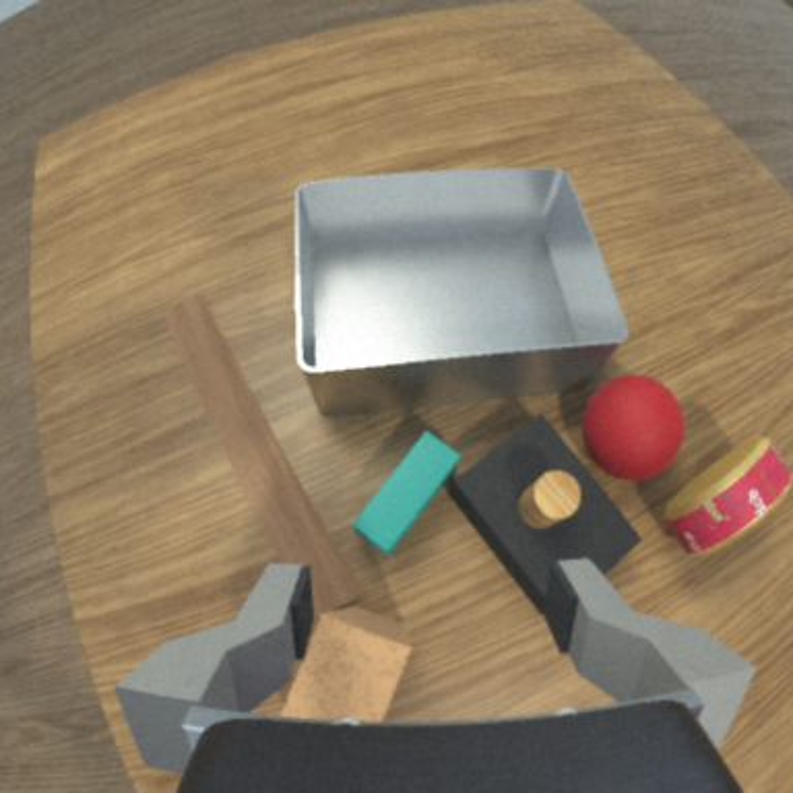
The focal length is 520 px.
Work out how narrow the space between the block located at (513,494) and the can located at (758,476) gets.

0.9 inches

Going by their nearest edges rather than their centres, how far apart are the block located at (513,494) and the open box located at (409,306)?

1.0 inches

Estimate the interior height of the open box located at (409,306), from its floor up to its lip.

2.8 inches

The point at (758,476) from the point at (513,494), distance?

5.7 inches

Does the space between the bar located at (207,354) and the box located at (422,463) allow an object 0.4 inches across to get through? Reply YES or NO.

YES

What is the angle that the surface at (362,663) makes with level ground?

0 deg

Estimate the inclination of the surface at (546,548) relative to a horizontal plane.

0 deg

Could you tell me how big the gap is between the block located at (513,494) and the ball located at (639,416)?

0.5 inches

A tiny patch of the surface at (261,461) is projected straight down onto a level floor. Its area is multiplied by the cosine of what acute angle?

0 deg

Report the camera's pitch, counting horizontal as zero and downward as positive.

68 deg

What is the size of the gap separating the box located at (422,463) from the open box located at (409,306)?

1.1 inches

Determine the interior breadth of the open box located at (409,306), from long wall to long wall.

5.5 inches

